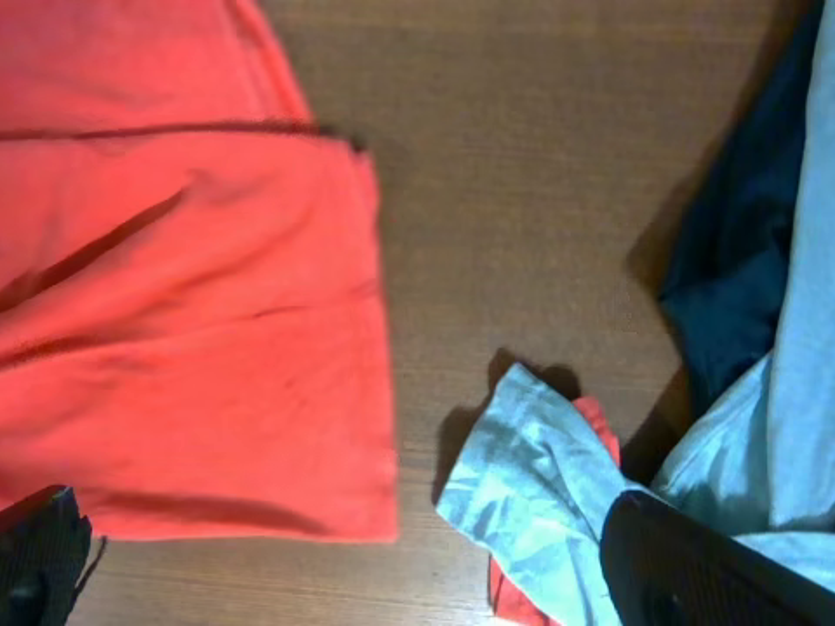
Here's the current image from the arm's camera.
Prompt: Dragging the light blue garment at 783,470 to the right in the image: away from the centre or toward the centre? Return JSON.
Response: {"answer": "away from the centre"}

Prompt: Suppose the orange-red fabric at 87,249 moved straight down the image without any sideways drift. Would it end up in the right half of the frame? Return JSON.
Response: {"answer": "no"}

